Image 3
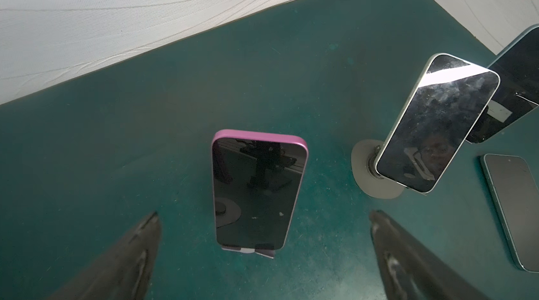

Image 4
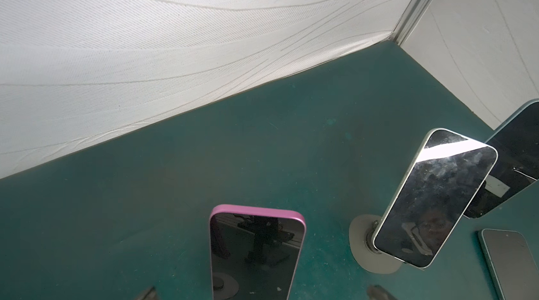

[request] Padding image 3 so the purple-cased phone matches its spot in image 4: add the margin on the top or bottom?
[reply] Top.
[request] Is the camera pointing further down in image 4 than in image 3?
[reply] No.
